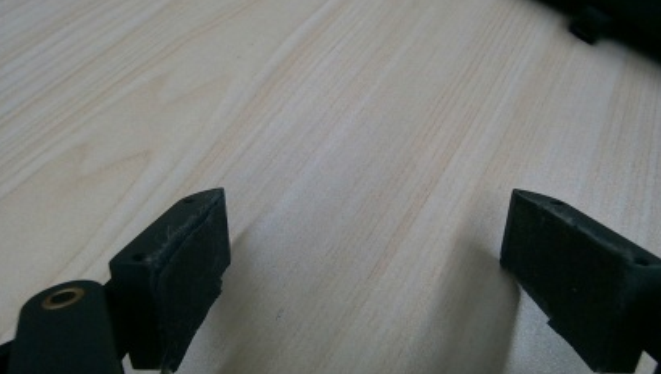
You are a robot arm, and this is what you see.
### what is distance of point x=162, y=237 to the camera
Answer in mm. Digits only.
66

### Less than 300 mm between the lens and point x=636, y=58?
Yes

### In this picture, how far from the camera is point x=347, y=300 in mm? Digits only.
99

